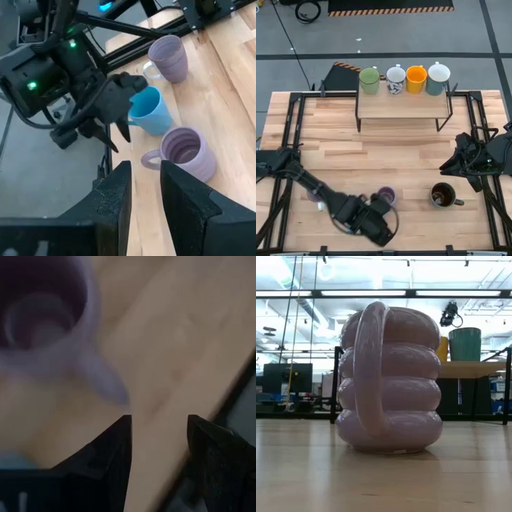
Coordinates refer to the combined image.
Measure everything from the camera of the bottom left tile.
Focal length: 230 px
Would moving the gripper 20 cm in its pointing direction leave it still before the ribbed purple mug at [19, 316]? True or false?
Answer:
False
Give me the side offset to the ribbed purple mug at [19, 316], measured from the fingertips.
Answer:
Left: 119 mm
